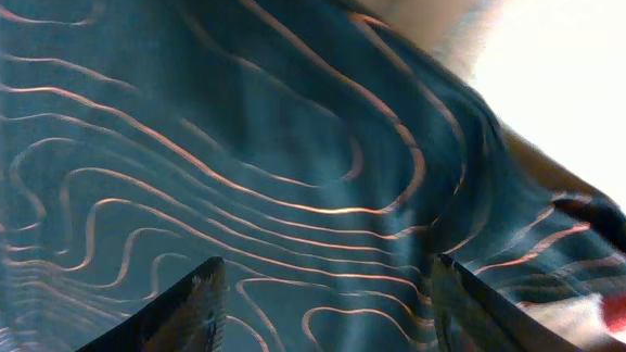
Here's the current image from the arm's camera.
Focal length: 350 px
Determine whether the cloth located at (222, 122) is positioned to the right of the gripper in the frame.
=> no
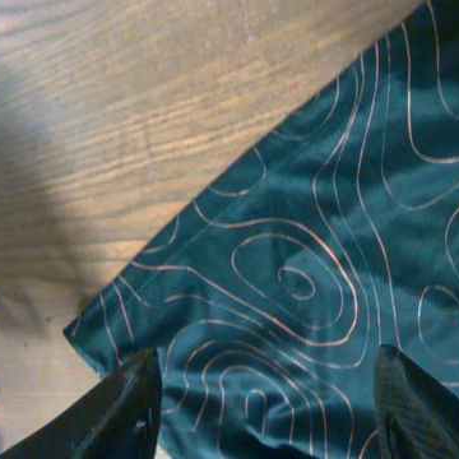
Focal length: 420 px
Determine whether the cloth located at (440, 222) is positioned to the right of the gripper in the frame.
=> yes
